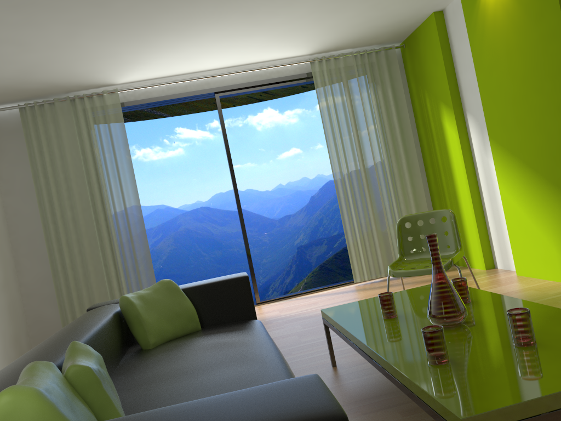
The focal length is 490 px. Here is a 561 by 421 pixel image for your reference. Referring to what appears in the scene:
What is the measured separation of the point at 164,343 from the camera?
2702 mm

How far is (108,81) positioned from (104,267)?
1.93m

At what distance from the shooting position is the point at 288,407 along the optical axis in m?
0.86

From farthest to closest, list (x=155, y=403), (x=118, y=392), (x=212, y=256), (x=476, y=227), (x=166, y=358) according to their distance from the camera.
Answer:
(x=212, y=256), (x=476, y=227), (x=166, y=358), (x=118, y=392), (x=155, y=403)

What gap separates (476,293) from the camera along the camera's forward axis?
257 cm

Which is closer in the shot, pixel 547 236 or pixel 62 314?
pixel 547 236

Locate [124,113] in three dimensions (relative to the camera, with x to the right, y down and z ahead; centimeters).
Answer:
(-357, -222, 1109)

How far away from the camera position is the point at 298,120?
11.7 meters

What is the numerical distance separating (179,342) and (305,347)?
1.11m

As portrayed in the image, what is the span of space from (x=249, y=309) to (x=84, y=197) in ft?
9.29

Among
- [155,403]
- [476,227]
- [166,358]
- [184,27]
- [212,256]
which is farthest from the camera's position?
[212,256]

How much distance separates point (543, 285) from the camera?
382 cm

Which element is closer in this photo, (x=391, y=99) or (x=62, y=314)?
(x=62, y=314)

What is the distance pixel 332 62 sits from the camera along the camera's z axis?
5.48m

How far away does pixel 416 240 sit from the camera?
12.2 ft

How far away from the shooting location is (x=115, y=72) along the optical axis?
4774 mm

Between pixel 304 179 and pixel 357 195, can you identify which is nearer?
pixel 357 195

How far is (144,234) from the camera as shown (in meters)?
5.13

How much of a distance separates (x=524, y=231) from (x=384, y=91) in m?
2.29

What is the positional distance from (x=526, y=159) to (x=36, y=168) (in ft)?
15.2

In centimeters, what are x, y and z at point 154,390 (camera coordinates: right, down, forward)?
(-50, 72, 194)

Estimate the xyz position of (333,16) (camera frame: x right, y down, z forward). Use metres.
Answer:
(0.49, -1.78, 4.45)

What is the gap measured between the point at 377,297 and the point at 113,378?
5.08 ft
